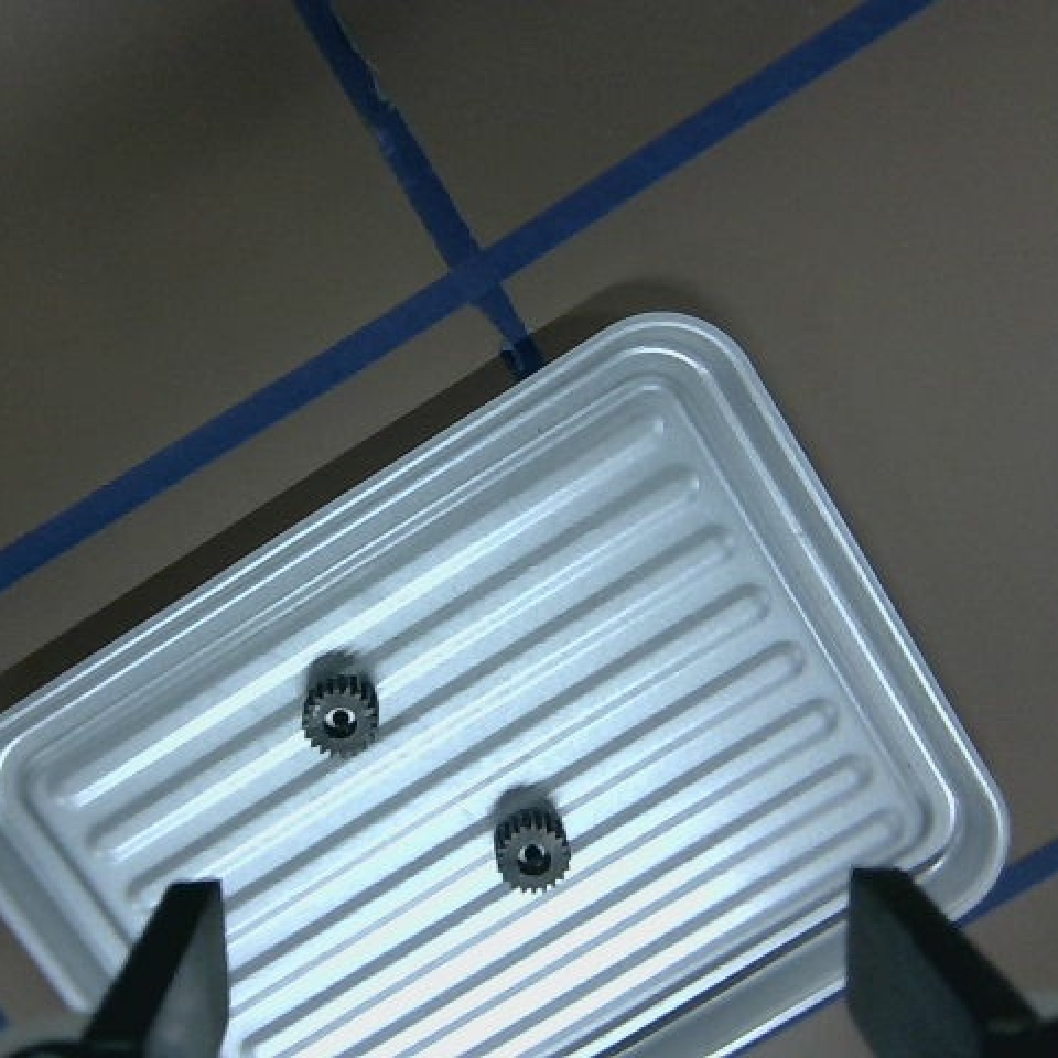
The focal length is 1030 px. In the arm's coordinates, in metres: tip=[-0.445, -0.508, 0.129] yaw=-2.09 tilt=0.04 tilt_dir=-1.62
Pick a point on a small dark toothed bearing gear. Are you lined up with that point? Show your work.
Small dark toothed bearing gear: pixel (340, 710)
Going straight down, the gripper lands at: (481, 684)
Gap right in the image: about -0.041 m
Gap up in the image: about -0.005 m
Image right, in the arm's axes = (cos(yaw), sin(yaw)) = (cos(-2.09), sin(-2.09)) = (-0.496, -0.868)
Image up, in the arm's axes = (-sin(yaw), cos(yaw)) = (0.868, -0.496)
Move = gap right * image right + gap up * image up = -0.041 * (-0.496, -0.868) + (-0.005) * (0.868, -0.496) = (0.016, 0.038) m
Target = tip + move = (-0.445, -0.508) + (0.016, 0.038) = (-0.429, -0.470) m
Distance to move = sqrt(0.016^2 + 0.038^2) = 0.041 m
Lined up (within 0.02 m)? 0.041 >= 0.02, so no
